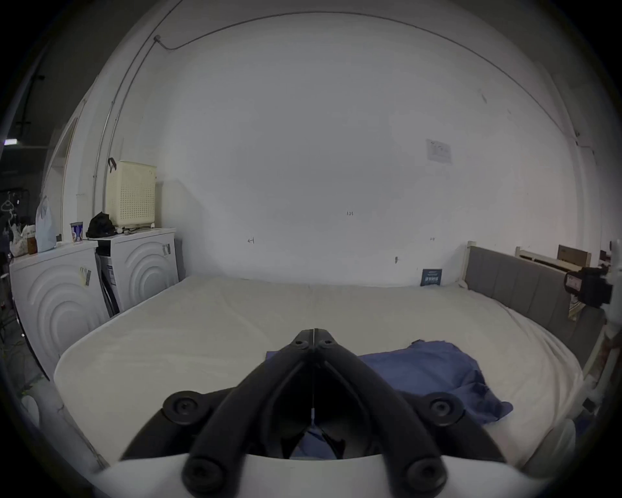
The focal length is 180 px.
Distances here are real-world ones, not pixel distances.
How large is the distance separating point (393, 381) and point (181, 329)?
28.94 inches

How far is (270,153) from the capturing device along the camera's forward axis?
3.614ft

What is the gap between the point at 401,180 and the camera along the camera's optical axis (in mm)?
1073

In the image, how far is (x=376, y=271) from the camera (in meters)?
1.181

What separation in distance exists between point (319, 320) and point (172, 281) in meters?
1.114

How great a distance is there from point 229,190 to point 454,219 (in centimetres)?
162.4

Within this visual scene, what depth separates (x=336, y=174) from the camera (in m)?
1.100

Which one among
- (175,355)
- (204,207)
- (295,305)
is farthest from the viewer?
(204,207)

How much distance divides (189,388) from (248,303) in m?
0.528

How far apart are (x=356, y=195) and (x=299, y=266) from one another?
58.3 centimetres

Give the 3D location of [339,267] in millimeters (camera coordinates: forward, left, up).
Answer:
(1193, -185, -119)

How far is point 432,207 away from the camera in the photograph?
108.4cm

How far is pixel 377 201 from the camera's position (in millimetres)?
1110

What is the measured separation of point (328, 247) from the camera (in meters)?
1.178

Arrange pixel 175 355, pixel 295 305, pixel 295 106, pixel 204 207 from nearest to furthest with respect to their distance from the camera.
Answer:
pixel 175 355, pixel 295 305, pixel 295 106, pixel 204 207

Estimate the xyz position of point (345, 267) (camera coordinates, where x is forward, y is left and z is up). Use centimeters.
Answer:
(118.9, -22.3, -11.5)

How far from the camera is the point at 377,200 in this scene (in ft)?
3.638

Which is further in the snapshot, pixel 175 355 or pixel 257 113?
pixel 257 113

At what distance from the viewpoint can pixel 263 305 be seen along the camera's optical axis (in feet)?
2.704

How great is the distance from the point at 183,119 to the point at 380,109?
1.588 m

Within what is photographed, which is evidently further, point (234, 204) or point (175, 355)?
point (234, 204)

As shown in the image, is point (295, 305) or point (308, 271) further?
point (308, 271)

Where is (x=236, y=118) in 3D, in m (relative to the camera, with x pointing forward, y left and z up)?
(1.063, 0.554, 0.962)
